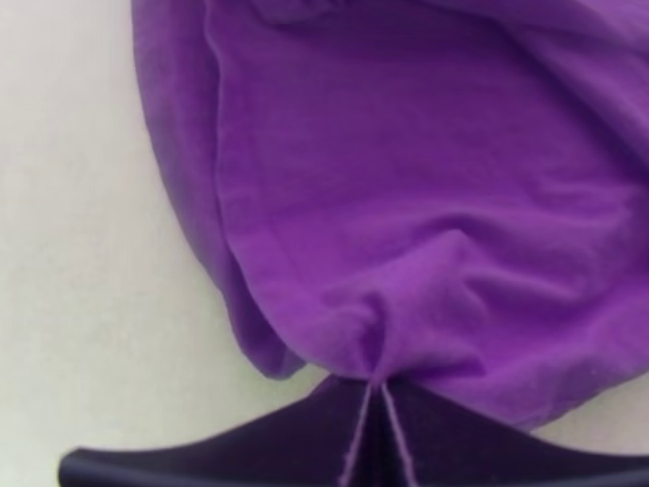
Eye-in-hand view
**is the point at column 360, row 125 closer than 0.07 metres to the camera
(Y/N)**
N

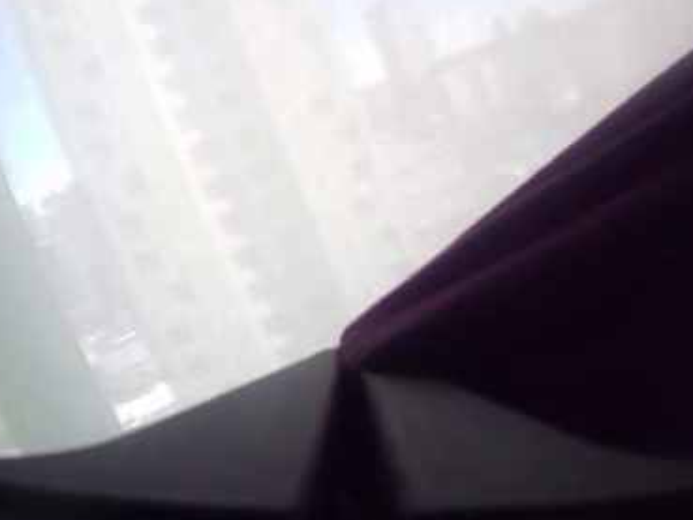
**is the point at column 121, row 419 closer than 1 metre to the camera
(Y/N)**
Y

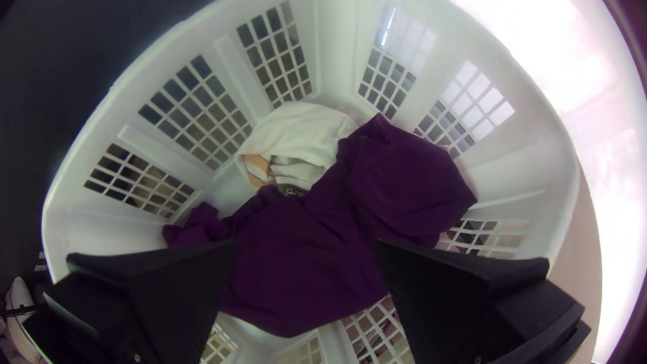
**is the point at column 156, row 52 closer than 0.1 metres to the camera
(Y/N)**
N

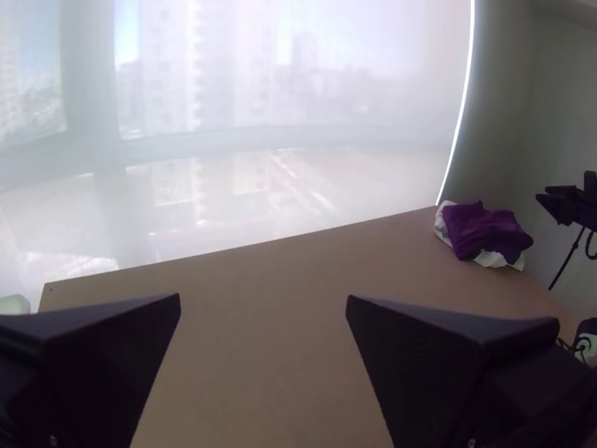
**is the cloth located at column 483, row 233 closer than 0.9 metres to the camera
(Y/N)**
Y

